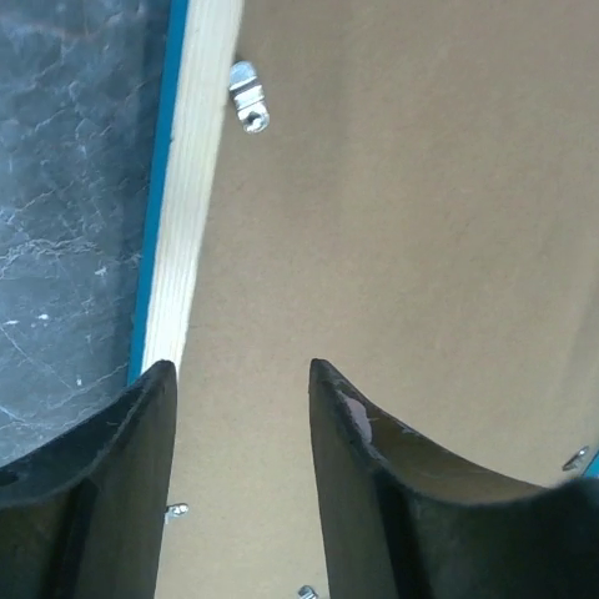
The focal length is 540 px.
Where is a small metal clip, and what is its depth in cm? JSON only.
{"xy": [245, 86], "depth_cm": 16.5}
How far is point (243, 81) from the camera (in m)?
0.165
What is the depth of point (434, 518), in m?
0.047
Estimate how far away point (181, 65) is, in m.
0.158
